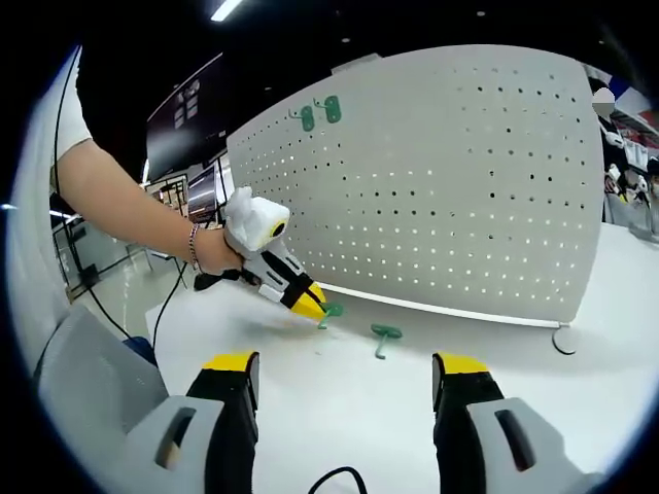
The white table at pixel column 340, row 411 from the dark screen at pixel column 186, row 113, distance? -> about 0.981 meters
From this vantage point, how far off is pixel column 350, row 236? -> about 0.349 meters
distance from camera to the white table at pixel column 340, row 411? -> about 0.183 meters
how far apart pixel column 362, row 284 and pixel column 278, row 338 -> about 0.168 meters
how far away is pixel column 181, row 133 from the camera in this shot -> about 0.578 meters
